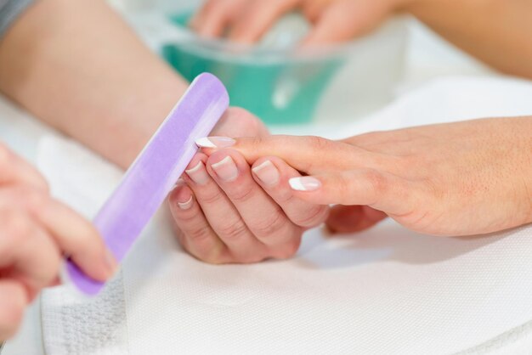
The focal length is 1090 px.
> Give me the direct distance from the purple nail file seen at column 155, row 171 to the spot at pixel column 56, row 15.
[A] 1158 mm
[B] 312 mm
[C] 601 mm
[B] 312 mm
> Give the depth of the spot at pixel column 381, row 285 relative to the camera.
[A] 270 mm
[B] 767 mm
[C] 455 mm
[B] 767 mm
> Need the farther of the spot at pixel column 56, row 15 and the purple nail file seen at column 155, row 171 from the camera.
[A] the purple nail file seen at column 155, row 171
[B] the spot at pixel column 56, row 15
[B] the spot at pixel column 56, row 15
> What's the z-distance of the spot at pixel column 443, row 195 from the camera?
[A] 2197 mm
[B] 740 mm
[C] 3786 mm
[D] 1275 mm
[B] 740 mm
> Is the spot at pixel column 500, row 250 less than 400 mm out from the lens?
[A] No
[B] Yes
[A] No
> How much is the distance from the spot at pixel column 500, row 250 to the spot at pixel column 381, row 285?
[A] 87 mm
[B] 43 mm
[A] 87 mm
